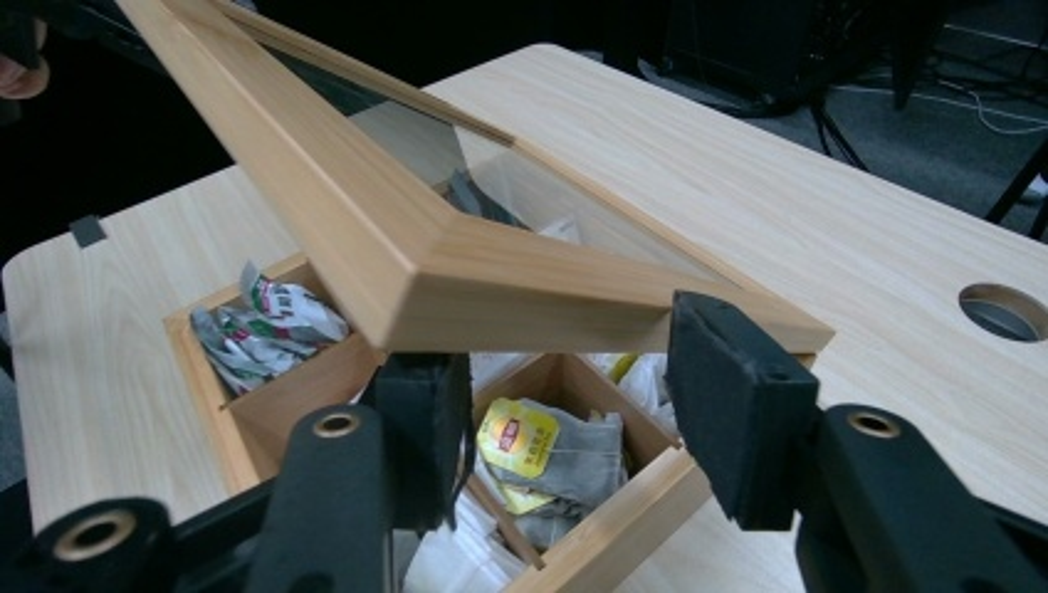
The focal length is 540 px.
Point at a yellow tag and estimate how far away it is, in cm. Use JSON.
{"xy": [517, 431], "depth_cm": 23.1}
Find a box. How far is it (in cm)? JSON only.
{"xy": [621, 534], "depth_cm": 19.1}
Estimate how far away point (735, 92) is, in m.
1.77
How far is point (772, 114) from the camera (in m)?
1.71
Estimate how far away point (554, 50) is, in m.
0.65
